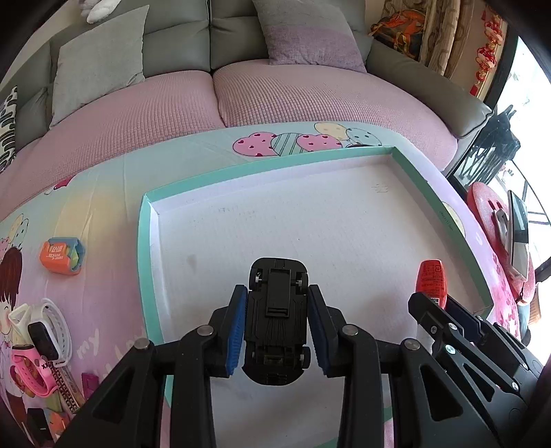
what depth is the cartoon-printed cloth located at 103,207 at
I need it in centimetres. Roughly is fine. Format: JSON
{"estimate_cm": 18}
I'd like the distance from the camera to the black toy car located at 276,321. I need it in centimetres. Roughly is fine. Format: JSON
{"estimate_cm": 10}
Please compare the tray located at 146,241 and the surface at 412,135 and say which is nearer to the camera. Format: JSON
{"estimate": "tray located at 146,241"}
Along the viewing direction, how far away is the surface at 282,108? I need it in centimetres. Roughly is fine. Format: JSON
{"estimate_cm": 35}
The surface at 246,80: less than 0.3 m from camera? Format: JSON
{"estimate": false}
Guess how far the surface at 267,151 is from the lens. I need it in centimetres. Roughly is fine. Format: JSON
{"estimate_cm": 24}
